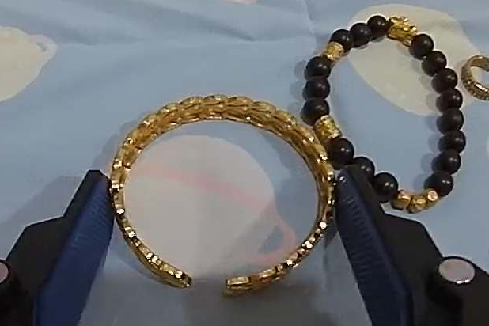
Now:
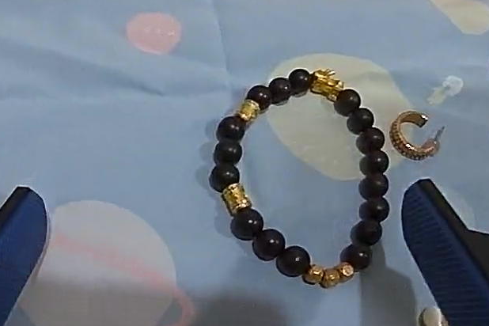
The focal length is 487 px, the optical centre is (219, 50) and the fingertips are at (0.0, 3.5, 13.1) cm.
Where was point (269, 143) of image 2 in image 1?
[353, 81]
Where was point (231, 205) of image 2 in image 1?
[323, 135]
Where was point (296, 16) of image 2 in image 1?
out of view
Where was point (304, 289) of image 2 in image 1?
[393, 213]
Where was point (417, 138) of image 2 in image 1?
[486, 80]
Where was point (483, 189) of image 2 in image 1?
out of view
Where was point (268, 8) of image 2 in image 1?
out of view
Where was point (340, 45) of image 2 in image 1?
out of view
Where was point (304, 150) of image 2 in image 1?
[385, 88]
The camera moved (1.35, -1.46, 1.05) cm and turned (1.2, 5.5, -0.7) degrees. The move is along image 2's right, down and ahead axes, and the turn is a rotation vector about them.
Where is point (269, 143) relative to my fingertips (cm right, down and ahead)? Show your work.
Match in image 1: (353, 81)
Lens distortion: small
With the camera's turn undone = (353, 81) rotated by (-1.2, -5.5, 0.7) degrees = (304, 92)
Shift in y = 92 - 143 = -51 px
Pixels from centre = 92 - 50 = 42 px
Depth = (focal length * move down - pixels from centre * move ahead) / shift = (487 * (-1.46) - 42 * 1.05) / (-51) = (-711.02 - 44.1) / (-51) = -755.12 / (-51) = 14.8 cm
Right of the camera = (x - centre x) * depth / focal length = (269 - 219) * 14.8 / 487 = 1.5 cm
Down from the camera = (y - centre y) * depth / focal length = (143 - 50) * 14.8 / 487 = 2.8 cm
Offset = (right, down, depth) - fingertips = (1.5, 2.8, 14.8) - (0.0, 3.5, 13.1) = (1.5, -0.7, 1.7) cm
Between the fingers? no
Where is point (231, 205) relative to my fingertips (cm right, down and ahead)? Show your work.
Match in image 1: (323, 135)
Lens distortion: small
With the camera's turn undone = (323, 135) rotated by (-1.2, -5.5, 0.7) degrees = (274, 145)
Shift in y = 145 - 205 = -60 px
Pixels from centre = 145 - 50 = 95 px
Depth = (focal length * move down - pixels from centre * move ahead) / shift = (487 * (-1.46) - 95 * 1.05) / (-60) = (-711.02 - 99.75) / (-60) = -810.77 / (-60) = 13.5 cm
Right of the camera = (x - centre x) * depth / focal length = (231 - 219) * 13.5 / 487 = 0.3 cm
Down from the camera = (y - centre y) * depth / focal length = (205 - 50) * 13.5 / 487 = 4.3 cm
Offset = (right, down, depth) - fingertips = (0.3, 4.3, 13.5) - (0.0, 3.5, 13.1) = (0.3, 0.8, 0.4) cm
Between the fingers? maybe
